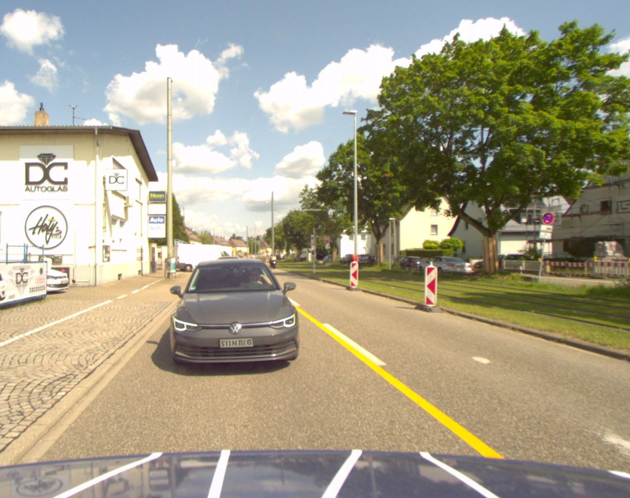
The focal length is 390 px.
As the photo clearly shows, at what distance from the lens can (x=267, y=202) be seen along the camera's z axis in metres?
52.6

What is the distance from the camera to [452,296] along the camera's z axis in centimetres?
1661

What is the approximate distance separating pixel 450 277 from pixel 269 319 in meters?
23.0

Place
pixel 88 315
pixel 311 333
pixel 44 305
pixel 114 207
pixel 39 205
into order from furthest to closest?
pixel 114 207, pixel 39 205, pixel 44 305, pixel 88 315, pixel 311 333

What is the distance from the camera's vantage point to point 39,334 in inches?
265

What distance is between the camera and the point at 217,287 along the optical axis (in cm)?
765

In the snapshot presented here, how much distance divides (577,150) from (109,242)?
24.0m

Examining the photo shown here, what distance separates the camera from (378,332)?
27.4 ft

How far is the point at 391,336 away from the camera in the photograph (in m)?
8.01

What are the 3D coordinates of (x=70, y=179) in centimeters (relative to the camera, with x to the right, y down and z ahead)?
(-1114, -319, 1572)

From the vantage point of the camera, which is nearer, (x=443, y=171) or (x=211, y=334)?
(x=211, y=334)

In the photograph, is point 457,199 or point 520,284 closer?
point 520,284

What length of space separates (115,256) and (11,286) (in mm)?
9463

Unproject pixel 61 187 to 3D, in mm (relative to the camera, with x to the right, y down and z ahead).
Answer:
(-11550, -2842, 15638)

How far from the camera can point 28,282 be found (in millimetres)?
9775

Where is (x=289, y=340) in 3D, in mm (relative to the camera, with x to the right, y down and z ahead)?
(-369, 1157, 4913)

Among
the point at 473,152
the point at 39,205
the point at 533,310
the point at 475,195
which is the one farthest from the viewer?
the point at 473,152

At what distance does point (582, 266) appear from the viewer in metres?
29.8

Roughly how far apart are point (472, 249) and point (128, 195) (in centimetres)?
4231

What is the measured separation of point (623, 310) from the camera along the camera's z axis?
13553 mm

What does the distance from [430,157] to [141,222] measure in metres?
18.2

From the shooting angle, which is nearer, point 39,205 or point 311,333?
point 311,333

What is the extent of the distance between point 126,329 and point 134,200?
1461cm
